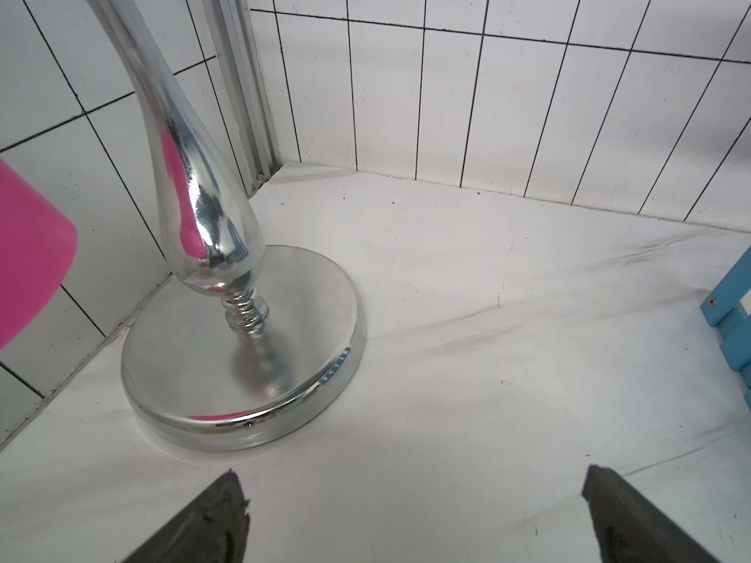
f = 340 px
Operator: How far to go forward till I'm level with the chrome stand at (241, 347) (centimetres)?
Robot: 10.9 cm
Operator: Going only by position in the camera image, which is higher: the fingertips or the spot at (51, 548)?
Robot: the fingertips
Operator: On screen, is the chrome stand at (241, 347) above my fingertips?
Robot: yes
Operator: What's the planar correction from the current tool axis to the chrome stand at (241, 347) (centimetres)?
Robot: 10.1 cm left, then 3.6 cm down
